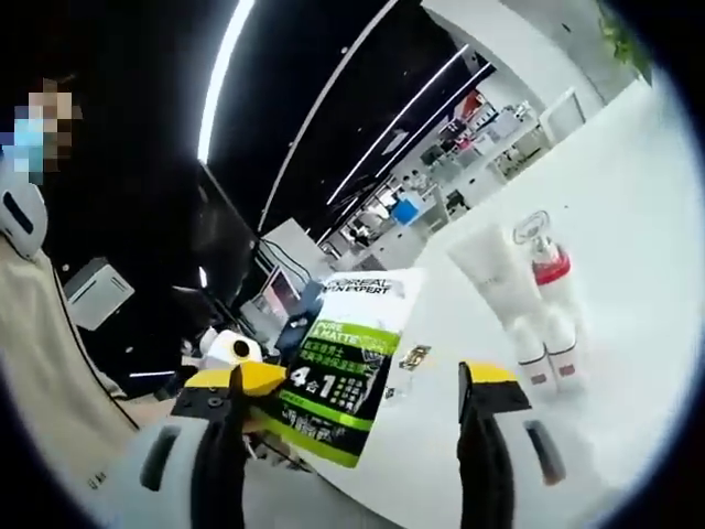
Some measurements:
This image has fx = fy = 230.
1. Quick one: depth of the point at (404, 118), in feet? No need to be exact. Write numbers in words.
fourteen feet
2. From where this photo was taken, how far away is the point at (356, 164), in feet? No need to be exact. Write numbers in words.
sixteen feet
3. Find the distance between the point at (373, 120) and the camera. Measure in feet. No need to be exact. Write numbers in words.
twelve feet
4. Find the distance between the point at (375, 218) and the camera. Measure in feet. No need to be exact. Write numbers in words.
fifteen feet
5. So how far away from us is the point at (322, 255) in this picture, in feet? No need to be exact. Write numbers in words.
fifteen feet
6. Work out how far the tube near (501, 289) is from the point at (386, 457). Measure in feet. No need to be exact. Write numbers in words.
one foot
